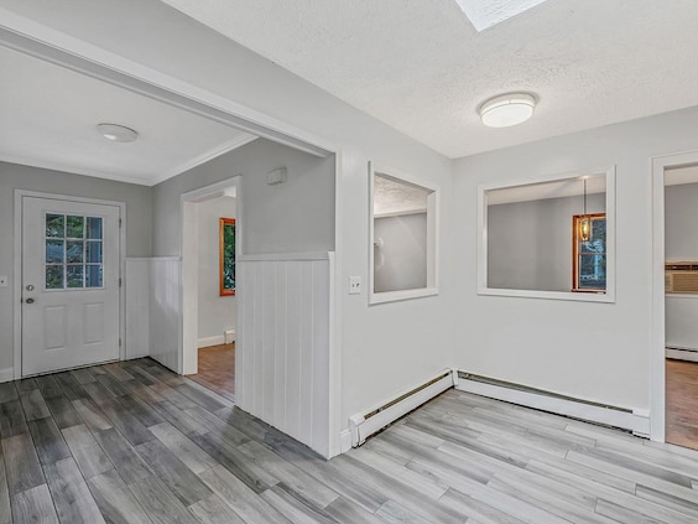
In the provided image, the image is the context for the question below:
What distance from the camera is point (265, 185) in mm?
2846

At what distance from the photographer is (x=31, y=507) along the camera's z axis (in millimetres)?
1827

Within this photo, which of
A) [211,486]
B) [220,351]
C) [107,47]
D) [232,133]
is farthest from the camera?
[220,351]

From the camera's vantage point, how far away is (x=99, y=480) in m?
2.03

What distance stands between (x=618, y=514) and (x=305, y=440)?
1780mm

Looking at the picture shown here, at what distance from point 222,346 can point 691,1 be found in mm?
5565

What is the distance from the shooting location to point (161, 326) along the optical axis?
433 cm

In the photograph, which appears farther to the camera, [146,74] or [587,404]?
[587,404]

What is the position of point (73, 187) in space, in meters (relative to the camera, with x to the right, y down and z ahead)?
(-3.23, -0.87, 4.19)

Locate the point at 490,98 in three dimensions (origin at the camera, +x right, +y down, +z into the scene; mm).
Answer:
(929, -1066, 2219)

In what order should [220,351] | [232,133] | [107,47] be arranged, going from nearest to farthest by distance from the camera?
[107,47] < [232,133] < [220,351]

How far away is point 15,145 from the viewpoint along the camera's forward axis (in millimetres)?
3410

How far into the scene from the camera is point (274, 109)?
6.31 ft

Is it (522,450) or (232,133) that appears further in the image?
(232,133)

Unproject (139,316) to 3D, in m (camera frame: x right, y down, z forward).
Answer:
(-2.72, 0.71, 4.60)

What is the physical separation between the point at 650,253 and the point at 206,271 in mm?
5143

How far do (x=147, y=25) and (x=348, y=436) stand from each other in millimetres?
2456

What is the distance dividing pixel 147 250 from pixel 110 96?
2.73m

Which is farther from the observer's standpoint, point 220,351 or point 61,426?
point 220,351

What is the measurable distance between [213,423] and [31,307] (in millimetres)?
2793

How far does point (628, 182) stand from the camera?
2488mm

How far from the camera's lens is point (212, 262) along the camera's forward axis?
17.4ft

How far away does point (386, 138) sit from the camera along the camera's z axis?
2682mm
